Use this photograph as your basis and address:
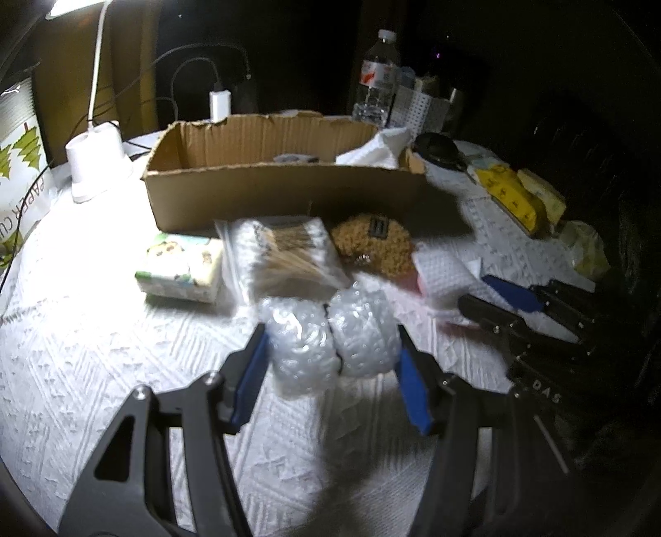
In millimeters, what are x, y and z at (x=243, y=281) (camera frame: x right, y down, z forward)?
(-53, 9, 152)

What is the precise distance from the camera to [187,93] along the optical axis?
1.329 ft

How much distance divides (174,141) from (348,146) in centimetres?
21.9

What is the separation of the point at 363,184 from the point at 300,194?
0.182 feet

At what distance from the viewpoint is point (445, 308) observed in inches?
6.87

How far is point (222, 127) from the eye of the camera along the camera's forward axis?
24.3 centimetres

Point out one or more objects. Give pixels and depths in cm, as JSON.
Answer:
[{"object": "brown fuzzy pouch", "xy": [372, 242], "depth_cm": 20.3}, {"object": "tissue pack", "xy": [179, 266], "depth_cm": 15.3}, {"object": "cardboard box", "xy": [285, 193], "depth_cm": 20.3}]

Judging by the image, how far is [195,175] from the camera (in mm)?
161

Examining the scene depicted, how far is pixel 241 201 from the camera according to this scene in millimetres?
197

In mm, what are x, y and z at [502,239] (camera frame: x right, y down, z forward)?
(249, -38, 297)

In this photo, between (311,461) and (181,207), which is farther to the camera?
(181,207)

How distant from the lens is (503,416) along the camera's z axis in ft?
0.19

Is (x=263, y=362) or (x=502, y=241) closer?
(x=263, y=362)

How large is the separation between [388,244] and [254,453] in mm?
178

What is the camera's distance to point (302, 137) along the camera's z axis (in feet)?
0.93

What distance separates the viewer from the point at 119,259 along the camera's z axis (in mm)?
172

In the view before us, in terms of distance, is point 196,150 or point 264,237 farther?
point 196,150
